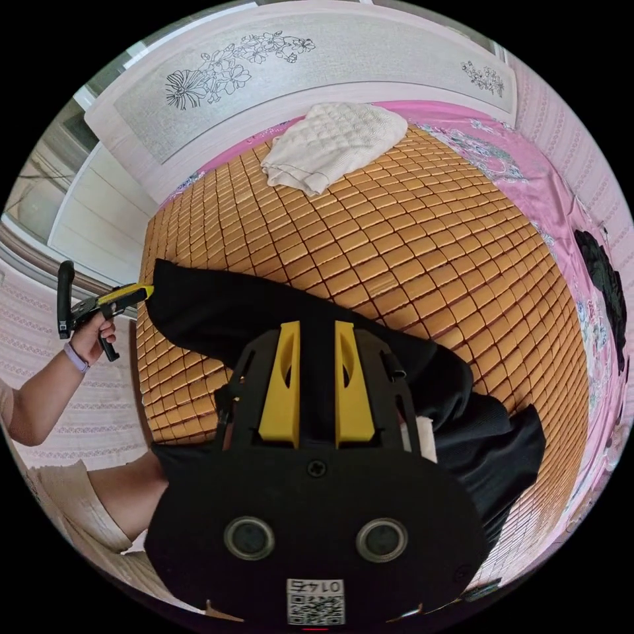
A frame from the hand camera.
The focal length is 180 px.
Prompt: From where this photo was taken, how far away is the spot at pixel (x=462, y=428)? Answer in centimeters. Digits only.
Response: 14.1

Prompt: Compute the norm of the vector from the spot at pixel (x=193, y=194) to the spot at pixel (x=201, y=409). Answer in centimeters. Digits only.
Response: 52.4

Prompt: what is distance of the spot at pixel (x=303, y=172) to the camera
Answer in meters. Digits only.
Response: 0.262

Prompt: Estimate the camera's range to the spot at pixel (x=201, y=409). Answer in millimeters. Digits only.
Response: 201

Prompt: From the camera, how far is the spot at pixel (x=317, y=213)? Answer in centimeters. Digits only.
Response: 25.1

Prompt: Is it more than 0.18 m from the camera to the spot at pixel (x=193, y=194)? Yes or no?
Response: yes

